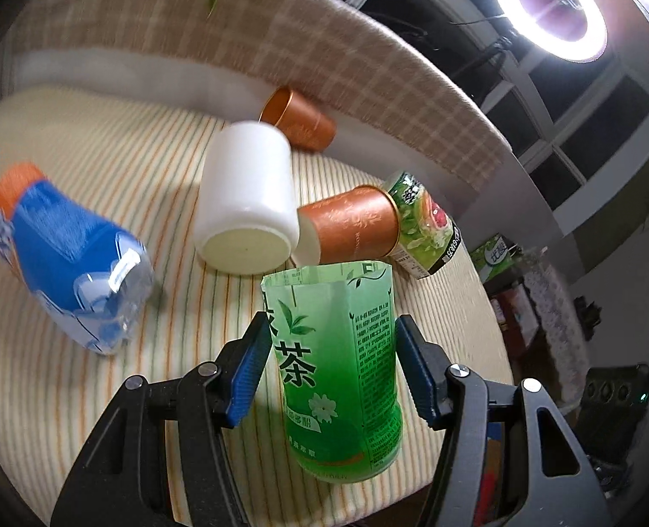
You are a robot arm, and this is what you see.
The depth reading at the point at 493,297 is 25 inches.
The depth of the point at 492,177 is 19 inches.
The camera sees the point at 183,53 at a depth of 8 inches.
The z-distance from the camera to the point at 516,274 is 32 inches.
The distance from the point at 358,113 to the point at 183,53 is 10 inches.
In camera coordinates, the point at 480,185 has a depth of 19 inches.
